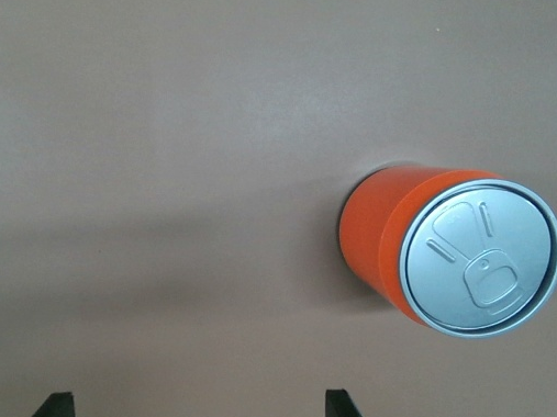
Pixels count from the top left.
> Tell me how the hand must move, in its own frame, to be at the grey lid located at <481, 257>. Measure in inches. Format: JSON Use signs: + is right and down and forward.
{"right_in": 10.6, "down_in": -0.5, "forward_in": 10.4}
